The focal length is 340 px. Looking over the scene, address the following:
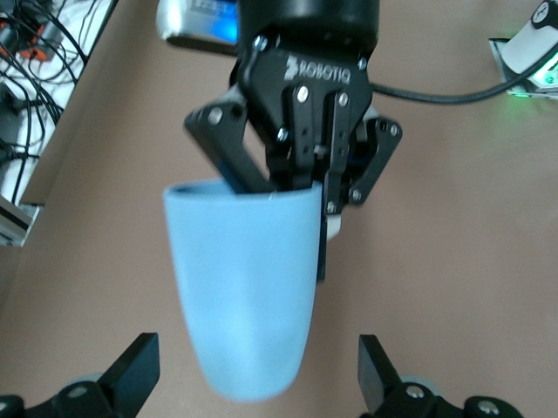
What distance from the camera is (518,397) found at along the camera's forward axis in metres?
0.454

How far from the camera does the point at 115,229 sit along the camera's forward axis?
21.11 inches

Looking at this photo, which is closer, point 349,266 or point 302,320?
point 302,320

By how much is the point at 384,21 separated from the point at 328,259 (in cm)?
57.9

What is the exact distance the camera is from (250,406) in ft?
1.416

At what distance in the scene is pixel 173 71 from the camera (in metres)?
0.702

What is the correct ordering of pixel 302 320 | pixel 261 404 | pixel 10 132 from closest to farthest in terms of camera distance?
pixel 302 320, pixel 261 404, pixel 10 132

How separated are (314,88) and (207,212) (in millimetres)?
92

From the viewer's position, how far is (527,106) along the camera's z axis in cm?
69.7

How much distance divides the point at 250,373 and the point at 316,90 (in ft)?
0.510

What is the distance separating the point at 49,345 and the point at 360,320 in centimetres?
43.3

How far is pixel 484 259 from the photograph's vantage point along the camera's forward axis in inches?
21.31

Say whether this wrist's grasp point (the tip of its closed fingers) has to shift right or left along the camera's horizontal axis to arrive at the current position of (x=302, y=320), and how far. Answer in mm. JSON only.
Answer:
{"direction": "right", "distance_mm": 22}

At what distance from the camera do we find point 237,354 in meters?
0.170

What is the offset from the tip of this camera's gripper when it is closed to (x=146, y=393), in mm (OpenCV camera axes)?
(-45, 12, -27)

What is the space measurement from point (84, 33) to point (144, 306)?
0.645 metres

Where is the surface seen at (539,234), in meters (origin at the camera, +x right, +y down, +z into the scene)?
(0.437, 0.037, 0.568)

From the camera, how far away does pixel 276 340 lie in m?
0.173

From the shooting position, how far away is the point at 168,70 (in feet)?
2.300

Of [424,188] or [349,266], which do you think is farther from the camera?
[424,188]

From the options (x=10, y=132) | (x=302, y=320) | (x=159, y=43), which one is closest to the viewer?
(x=302, y=320)

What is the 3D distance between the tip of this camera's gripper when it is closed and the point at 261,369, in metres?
0.021

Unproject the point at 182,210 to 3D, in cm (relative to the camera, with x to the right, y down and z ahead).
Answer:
(-4.6, -0.1, 15.8)

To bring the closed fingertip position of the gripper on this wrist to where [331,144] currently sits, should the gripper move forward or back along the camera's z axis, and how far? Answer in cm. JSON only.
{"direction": "forward", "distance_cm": 2.5}

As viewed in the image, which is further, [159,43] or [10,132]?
[159,43]

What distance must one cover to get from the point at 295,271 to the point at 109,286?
0.426m

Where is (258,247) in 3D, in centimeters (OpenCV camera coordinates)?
(-1.1, 1.6, 15.8)
